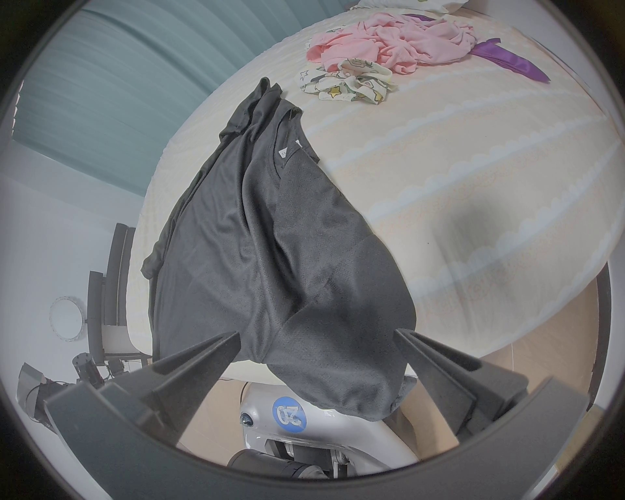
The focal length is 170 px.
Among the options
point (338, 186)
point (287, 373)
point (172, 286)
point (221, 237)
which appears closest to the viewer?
point (287, 373)

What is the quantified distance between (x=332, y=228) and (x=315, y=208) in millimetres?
28

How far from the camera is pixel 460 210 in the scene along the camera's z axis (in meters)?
0.111

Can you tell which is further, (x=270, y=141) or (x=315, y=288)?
(x=270, y=141)

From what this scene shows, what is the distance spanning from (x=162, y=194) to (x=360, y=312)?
0.776 metres

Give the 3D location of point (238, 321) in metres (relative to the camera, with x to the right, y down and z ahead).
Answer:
(-0.085, 0.084, 0.179)

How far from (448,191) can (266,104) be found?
0.328 meters

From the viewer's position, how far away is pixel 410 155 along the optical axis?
0.461ft

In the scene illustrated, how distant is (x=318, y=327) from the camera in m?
0.120

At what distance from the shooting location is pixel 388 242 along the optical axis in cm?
13.6

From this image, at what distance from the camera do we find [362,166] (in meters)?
0.162

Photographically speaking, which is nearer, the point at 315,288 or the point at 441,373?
the point at 441,373

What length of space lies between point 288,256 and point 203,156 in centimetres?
42.6

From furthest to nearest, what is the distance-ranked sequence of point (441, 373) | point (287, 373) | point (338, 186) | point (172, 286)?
point (172, 286) → point (338, 186) → point (287, 373) → point (441, 373)

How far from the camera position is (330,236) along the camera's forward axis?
0.153m

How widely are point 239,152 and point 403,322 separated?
0.327 metres

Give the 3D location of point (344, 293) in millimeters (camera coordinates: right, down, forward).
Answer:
(25, 34, 128)

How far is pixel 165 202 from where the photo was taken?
447mm

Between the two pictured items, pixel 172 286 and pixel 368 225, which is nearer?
pixel 368 225

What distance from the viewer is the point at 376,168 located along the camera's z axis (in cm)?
15.5

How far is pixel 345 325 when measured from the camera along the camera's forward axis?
0.118 meters

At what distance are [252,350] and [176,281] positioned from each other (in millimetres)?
244

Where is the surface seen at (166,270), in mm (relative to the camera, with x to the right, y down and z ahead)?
(-335, 46, 313)
